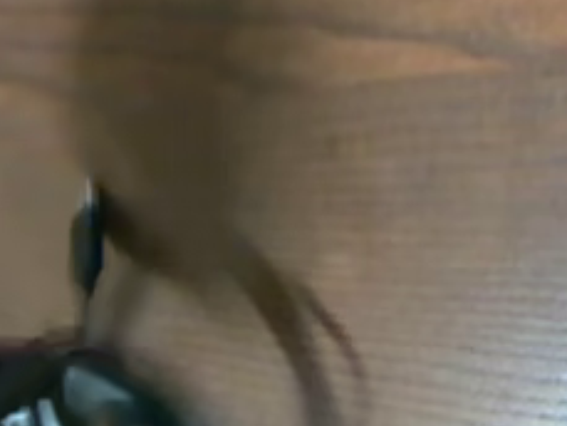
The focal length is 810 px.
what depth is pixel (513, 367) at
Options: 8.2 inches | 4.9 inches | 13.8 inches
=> 8.2 inches
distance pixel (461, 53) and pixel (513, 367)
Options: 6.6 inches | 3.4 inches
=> 3.4 inches
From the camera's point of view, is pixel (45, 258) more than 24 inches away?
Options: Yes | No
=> No
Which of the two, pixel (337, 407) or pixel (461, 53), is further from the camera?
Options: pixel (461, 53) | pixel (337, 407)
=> pixel (337, 407)
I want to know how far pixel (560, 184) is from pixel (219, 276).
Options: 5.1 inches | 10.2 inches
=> 5.1 inches
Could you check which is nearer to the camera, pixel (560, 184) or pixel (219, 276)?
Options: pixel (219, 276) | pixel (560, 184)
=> pixel (560, 184)
